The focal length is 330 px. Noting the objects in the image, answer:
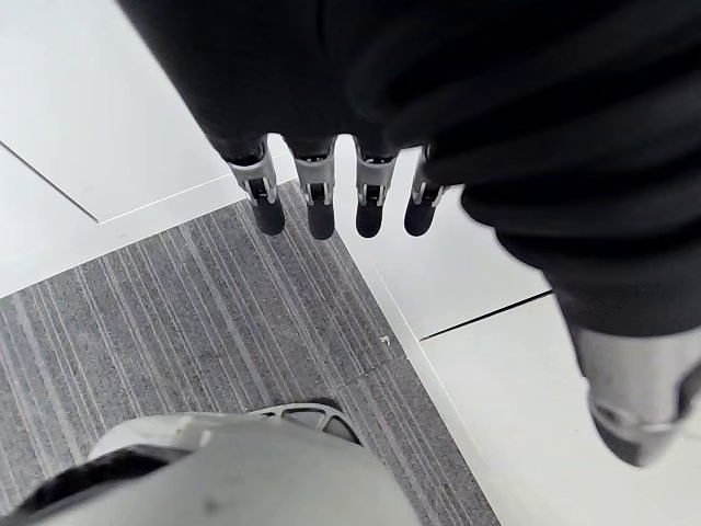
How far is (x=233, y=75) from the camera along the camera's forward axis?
0.064 meters

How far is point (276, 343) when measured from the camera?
609mm

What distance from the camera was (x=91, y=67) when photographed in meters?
0.307

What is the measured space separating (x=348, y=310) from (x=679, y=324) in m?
0.578

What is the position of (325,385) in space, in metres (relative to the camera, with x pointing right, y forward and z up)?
(-0.062, 0.603, -0.208)

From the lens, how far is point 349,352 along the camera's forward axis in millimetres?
623

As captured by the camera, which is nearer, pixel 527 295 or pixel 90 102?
pixel 527 295

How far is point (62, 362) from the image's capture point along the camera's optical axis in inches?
22.04

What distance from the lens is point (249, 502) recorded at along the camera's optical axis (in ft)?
0.427

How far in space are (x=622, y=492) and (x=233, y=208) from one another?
679 mm

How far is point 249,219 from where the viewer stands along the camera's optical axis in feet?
2.176

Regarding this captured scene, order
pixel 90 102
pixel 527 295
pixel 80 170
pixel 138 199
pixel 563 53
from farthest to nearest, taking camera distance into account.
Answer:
pixel 138 199 → pixel 80 170 → pixel 90 102 → pixel 527 295 → pixel 563 53

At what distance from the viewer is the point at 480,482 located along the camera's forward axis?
0.587m

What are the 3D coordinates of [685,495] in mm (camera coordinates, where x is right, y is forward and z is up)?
(186, 184, -129)

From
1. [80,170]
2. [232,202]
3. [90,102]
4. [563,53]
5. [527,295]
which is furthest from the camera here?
[232,202]

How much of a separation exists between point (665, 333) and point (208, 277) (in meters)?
0.653

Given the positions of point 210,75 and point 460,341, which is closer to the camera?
point 210,75

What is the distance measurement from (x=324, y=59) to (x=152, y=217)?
0.627 metres

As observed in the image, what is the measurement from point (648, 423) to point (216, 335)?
611 millimetres

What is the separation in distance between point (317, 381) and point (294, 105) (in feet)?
1.916

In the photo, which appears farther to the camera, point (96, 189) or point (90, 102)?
point (96, 189)

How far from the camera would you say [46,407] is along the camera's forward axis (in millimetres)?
540

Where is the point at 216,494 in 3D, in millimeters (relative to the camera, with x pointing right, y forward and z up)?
(-55, 126, -85)
